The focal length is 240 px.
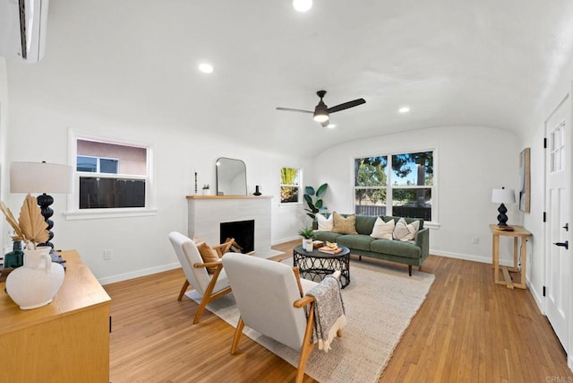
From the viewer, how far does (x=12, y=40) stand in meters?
1.46

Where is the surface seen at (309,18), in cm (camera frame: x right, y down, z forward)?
(19, -143, 200)

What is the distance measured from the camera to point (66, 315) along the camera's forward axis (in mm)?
1154

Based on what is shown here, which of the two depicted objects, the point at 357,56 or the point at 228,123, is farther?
the point at 228,123

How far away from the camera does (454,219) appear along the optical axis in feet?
16.3

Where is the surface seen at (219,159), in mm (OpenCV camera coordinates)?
(-1339, -647, 4852)

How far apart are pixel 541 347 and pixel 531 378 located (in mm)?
562

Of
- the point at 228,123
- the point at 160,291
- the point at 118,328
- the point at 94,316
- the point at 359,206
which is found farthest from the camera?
the point at 359,206

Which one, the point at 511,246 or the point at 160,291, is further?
the point at 511,246

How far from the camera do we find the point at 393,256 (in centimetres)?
403

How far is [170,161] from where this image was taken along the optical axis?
416cm

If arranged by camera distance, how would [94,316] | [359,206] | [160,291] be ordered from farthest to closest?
[359,206] → [160,291] → [94,316]

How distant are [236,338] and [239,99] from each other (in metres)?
3.00

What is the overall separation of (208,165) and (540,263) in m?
5.04

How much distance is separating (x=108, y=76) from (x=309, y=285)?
315 cm

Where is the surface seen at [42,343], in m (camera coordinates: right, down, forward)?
(-1.11, 0.69, 1.10)

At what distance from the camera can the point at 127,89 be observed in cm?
299

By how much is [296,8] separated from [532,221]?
160 inches

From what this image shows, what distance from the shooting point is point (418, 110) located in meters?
4.18

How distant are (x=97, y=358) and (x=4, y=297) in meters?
0.64

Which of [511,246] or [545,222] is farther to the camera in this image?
[511,246]

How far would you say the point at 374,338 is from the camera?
7.31 feet

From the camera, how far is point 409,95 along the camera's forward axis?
3.54 meters
